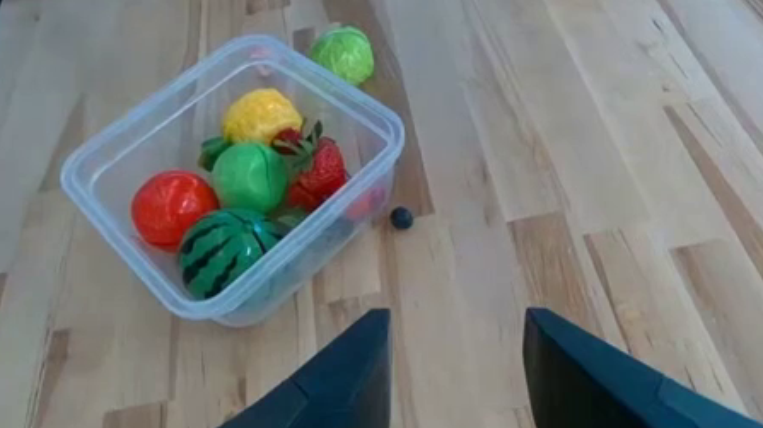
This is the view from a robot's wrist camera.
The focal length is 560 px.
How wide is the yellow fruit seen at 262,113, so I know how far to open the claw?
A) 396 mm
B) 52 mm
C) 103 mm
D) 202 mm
B)
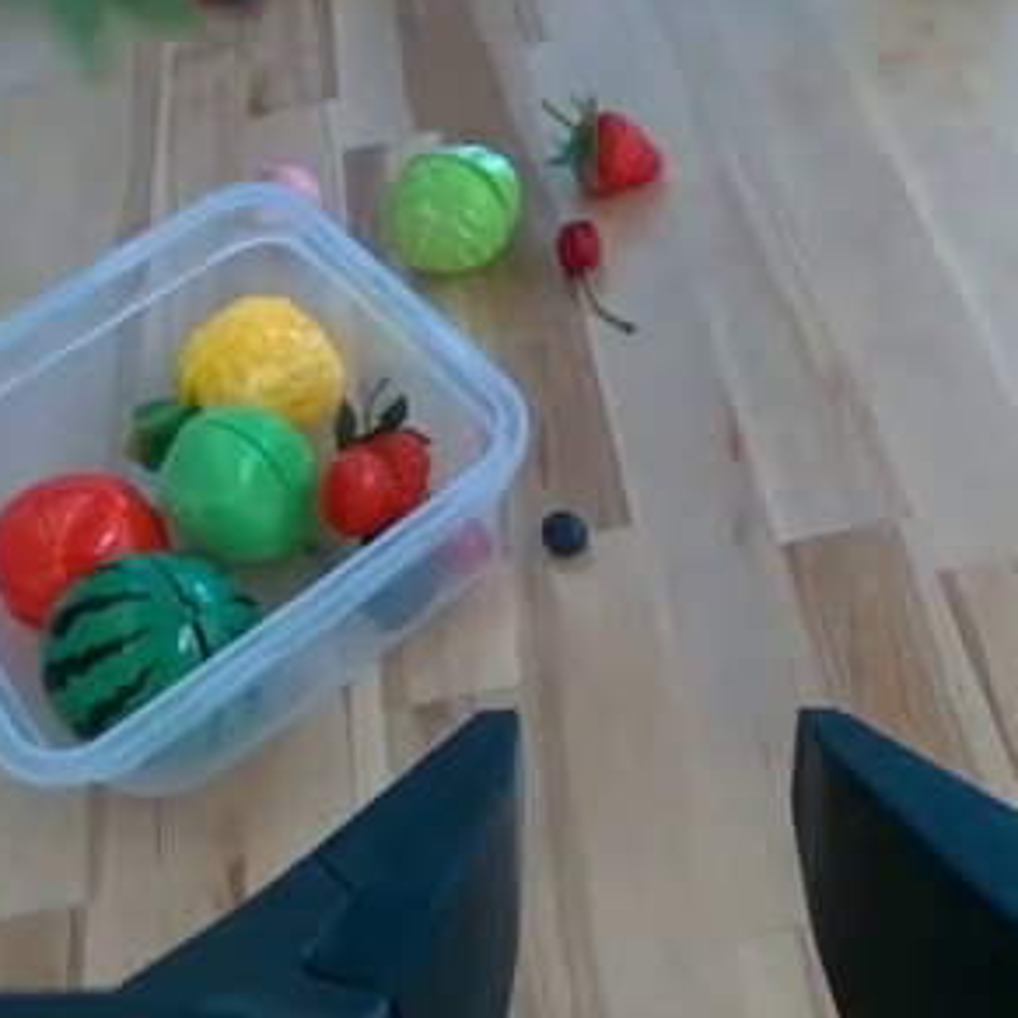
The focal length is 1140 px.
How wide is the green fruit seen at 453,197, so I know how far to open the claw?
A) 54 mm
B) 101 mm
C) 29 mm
A)
